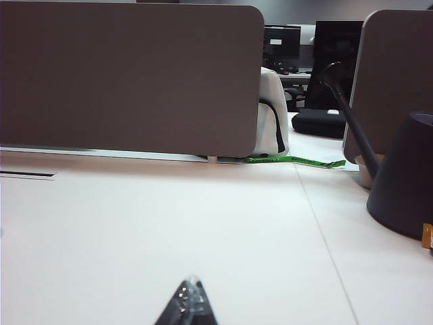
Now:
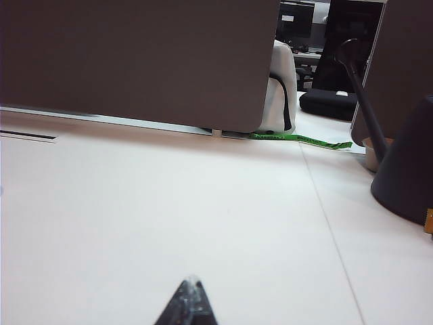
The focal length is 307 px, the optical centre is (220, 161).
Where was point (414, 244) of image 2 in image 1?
[413, 260]
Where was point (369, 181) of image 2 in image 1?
[364, 199]
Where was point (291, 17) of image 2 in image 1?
[279, 41]
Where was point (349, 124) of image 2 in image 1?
[341, 143]
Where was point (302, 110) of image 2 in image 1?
[295, 131]
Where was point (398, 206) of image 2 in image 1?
[394, 222]
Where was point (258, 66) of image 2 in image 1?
[247, 93]
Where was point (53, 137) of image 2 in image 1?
[52, 175]
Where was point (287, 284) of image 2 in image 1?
[289, 310]
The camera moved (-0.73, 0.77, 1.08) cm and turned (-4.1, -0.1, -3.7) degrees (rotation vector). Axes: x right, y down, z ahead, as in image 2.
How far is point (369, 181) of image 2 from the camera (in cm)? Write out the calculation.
Same point in image 1: (364, 199)
Lens distortion: small
Without the rotation = (364, 199) rotated by (4.1, 0.1, 3.7) degrees = (362, 186)
Disparity in x = 362 − 369 = -7 px, too small to triangulate
Depth ≈ 56.6 cm
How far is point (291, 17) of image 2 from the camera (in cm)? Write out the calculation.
Same point in image 1: (279, 41)
Lens distortion: small
Without the rotation = (279, 41) rotated by (4.1, 0.1, 3.7) degrees = (290, 19)
Disparity in y = 19 − 17 = 2 px, too small to triangulate
Depth ≈ 393.1 cm
